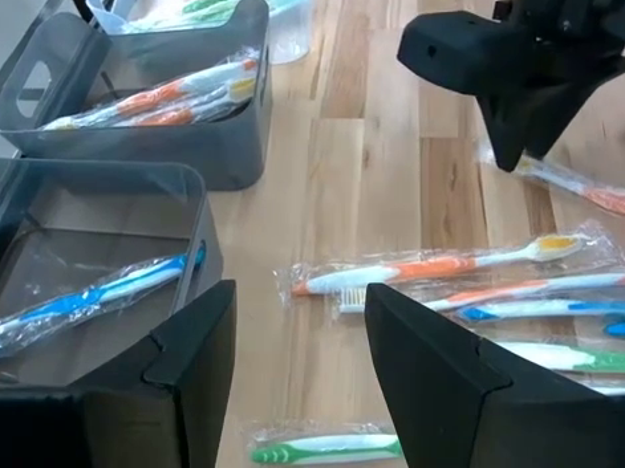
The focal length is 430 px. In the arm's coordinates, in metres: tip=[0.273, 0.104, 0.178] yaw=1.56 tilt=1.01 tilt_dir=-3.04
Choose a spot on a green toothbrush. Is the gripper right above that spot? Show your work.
Green toothbrush: pixel (333, 448)
Going straight down, the gripper lands at: (342, 442)
Gap right in the image ≈ -0.005 m
Gap up in the image ≈ -0.002 m
Image right, in the arm's axes = (cos(yaw), sin(yaw)) = (cos(1.56), sin(1.56)) = (0.011, 1.000)
Image up, in the arm's axes = (-sin(yaw), cos(yaw)) = (-1.000, 0.011)
Move = gap right * image right + gap up * image up = -0.005 * (0.011, 1.000) + (-0.002) * (-1.000, 0.011) = (0.002, -0.005) m
Goal = tip + move = (0.273, 0.104) + (0.002, -0.005) = (0.275, 0.099) m
Length of the move = sqrt(0.002^2 + (-0.005)^2) = 0.005 m
Lined up (within 0.02 m)? 0.005 < 0.02, so yes
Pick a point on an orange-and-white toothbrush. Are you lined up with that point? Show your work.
Orange-and-white toothbrush: pixel (554, 247)
Going straight down, the gripper lands at: (342, 442)
Gap right in the image ≈ 0.146 m
Gap up in the image ≈ 0.107 m
Image right, in the arm's axes = (cos(yaw), sin(yaw)) = (cos(1.56), sin(1.56)) = (0.011, 1.000)
Image up, in the arm's axes = (-sin(yaw), cos(yaw)) = (-1.000, 0.011)
Move = gap right * image right + gap up * image up = 0.146 * (0.011, 1.000) + 0.107 * (-1.000, 0.011) = (-0.105, 0.147) m
Goal = tip + move = (0.273, 0.104) + (-0.105, 0.147) = (0.168, 0.251) m
Length of the move = sqrt((-0.105)^2 + 0.147^2) = 0.181 m
Lined up (within 0.02 m)? 0.181 >= 0.02, so no
